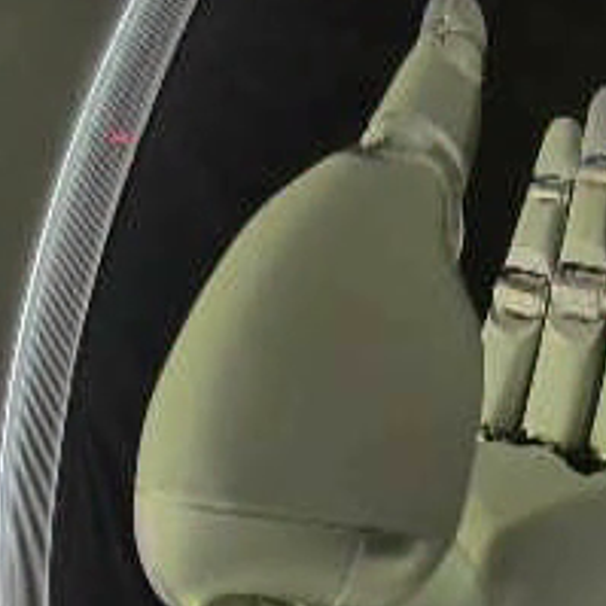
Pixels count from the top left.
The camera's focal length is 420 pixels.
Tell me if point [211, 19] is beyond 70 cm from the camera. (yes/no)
yes

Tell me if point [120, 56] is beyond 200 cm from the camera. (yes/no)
no

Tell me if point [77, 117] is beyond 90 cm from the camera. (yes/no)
yes

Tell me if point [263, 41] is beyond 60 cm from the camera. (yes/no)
yes

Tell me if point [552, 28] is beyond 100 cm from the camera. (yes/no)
no

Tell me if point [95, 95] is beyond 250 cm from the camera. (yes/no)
no

